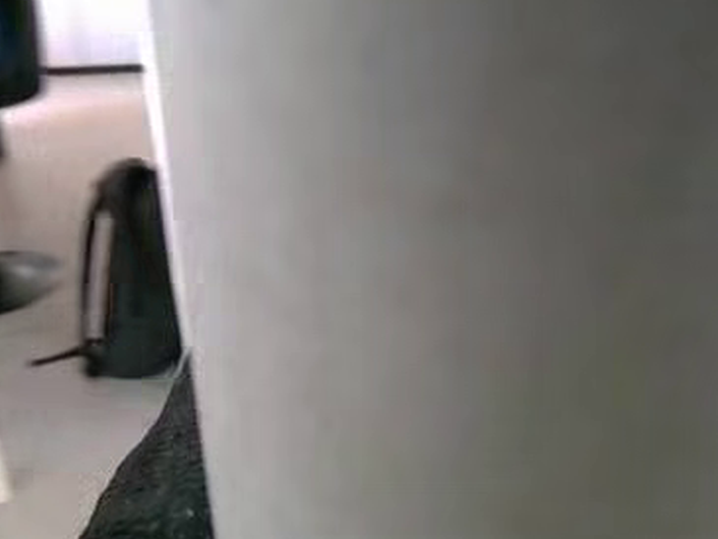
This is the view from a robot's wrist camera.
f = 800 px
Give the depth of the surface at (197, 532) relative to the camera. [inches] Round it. 3in from the camera.
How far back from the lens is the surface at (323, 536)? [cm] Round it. About 6cm from the camera.
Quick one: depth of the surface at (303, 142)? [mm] It's roughly 50mm from the lens.
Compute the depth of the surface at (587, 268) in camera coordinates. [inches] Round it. 2in, roughly.
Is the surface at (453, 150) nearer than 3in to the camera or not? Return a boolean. True
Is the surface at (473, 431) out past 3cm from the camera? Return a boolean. True
